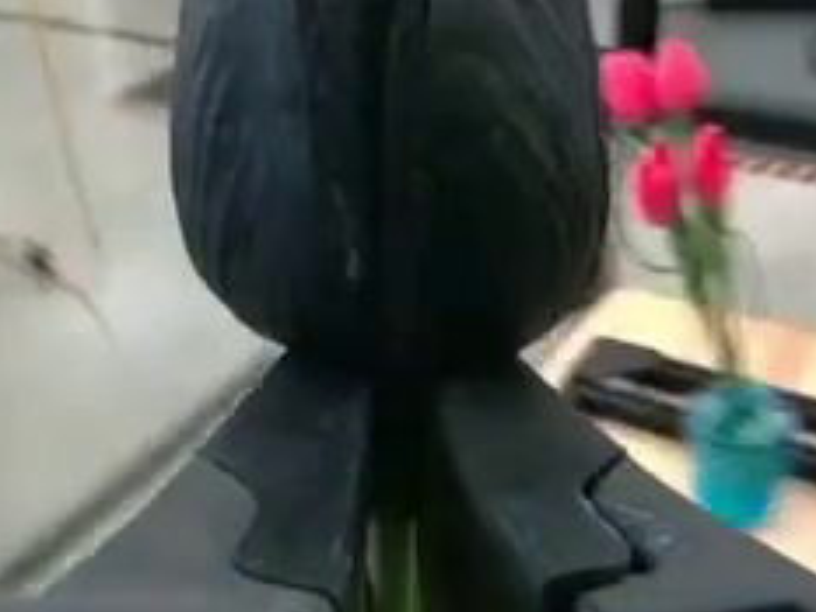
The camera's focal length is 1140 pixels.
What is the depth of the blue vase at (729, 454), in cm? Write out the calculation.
Actual size ≈ 6.4 cm
Endpoints: (691, 454), (793, 454)
Size in pixels = 793 − 691 = 102 px
Depth = focal length × actual size ÷ size in pixels = 1140 × 6.4 ÷ 102 = 71.5 cm
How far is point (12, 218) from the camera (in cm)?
327.5
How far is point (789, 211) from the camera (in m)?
2.505
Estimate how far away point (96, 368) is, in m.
2.547
